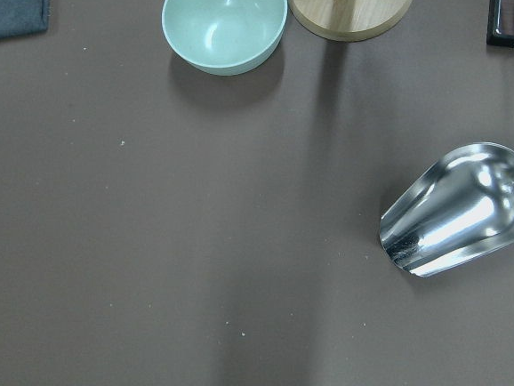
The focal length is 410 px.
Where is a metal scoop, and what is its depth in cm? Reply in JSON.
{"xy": [475, 201], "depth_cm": 38.5}
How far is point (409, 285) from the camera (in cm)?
39.8
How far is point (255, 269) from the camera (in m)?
0.416
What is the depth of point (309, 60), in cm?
46.9
